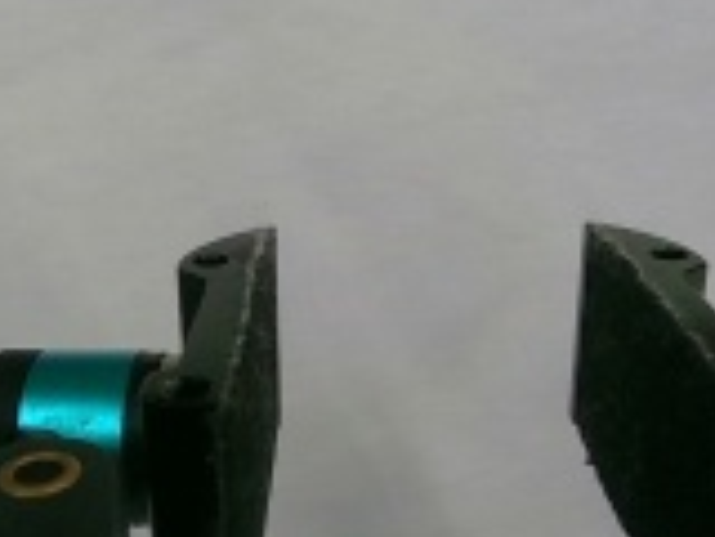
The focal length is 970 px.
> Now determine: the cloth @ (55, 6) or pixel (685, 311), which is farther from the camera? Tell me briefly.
The cloth @ (55, 6) is farther.
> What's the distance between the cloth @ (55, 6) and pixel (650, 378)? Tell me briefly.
Around 0.195 metres.
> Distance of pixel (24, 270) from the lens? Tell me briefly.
Roughly 0.198 metres.
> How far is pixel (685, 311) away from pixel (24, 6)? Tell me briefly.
That's roughly 0.202 metres.
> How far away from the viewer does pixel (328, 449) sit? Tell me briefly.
Around 0.178 metres.
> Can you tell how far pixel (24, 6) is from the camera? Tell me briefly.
The camera is 0.239 metres from pixel (24, 6).
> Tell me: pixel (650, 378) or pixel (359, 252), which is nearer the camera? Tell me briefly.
Looks like pixel (650, 378).
